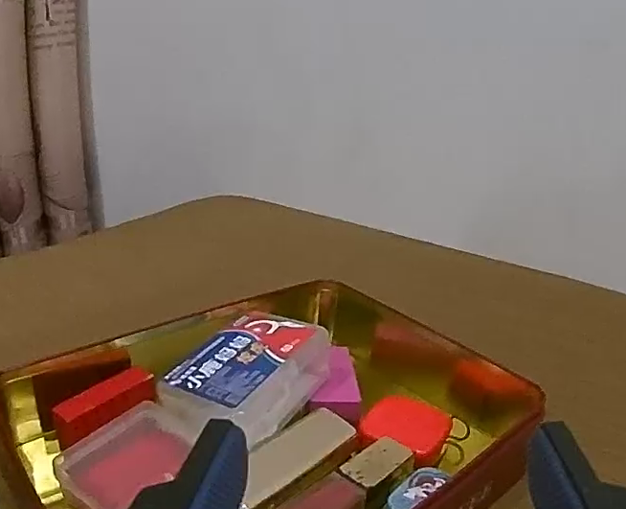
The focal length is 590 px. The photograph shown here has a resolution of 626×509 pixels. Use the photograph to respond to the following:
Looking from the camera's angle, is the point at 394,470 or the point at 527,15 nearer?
the point at 394,470

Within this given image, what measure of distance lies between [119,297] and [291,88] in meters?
0.306

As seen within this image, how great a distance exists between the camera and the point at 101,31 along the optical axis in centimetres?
78.4

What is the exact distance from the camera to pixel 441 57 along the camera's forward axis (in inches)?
20.19

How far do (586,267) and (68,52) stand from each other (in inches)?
29.70

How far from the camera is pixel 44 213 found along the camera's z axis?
0.860 m

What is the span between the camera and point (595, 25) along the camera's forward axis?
423mm

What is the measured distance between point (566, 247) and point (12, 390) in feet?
1.491

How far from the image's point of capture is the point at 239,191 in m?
0.716

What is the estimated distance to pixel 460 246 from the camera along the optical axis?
55.7 cm

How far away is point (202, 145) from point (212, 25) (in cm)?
15.2

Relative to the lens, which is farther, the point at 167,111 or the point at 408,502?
the point at 167,111

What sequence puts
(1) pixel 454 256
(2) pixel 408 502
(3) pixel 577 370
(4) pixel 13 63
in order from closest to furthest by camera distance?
(2) pixel 408 502, (3) pixel 577 370, (1) pixel 454 256, (4) pixel 13 63

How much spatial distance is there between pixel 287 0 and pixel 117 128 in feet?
1.183

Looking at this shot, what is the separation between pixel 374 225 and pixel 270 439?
0.354 meters

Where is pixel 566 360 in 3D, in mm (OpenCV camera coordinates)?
(167, 72, 362)

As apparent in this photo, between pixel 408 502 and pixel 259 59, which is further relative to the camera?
pixel 259 59

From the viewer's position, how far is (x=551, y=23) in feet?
1.458

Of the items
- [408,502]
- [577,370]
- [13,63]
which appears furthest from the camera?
[13,63]

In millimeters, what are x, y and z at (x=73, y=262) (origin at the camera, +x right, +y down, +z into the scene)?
(-215, 7, 497)

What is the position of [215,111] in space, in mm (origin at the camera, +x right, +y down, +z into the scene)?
(-121, -173, 700)

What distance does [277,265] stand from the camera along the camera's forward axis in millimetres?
492

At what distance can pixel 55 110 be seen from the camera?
80.5cm
